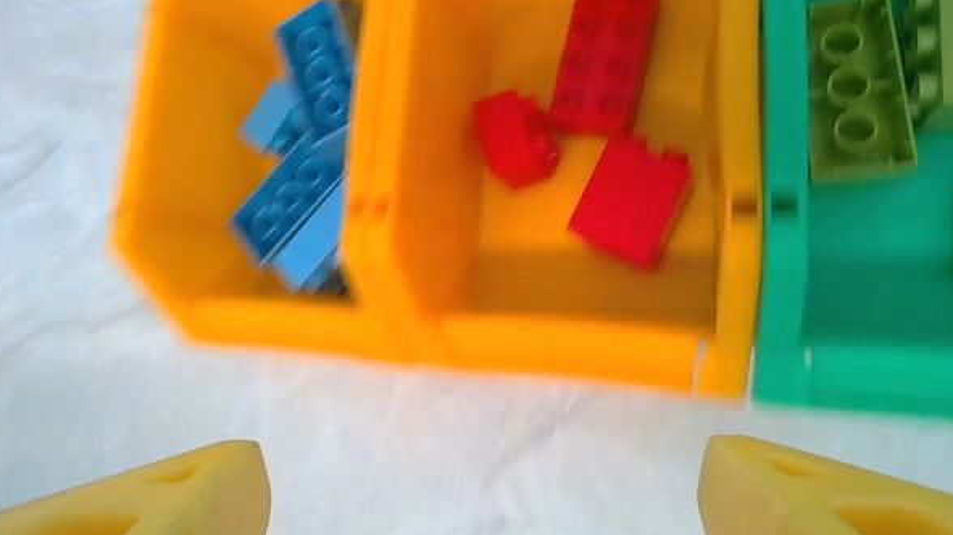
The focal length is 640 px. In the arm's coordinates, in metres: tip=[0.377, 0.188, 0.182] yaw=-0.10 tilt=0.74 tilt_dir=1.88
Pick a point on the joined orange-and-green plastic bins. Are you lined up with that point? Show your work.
Joined orange-and-green plastic bins: pixel (429, 327)
Spot straight below the gripper: (628, 405)
Offset right in the picture ≈ -0.064 m
Offset up in the picture ≈ 0.030 m
Picture right, in the arm's axes = (cos(yaw), sin(yaw)) = (cos(-0.10), sin(-0.10)) = (0.995, -0.100)
Picture up, in the arm's axes = (-sin(yaw), cos(yaw)) = (0.100, 0.995)
Move = offset right × picture right + offset up × picture up = -0.064 × (0.995, -0.100) + 0.030 × (0.100, 0.995) = (-0.061, 0.036) m
Target = tip + move = (0.377, 0.188) + (-0.061, 0.036) = (0.316, 0.224) m
Distance to move = √((-0.061)² + 0.036²) = 0.071 m
Lined up (within 0.02 m)? 0.071 ≥ 0.02, so no
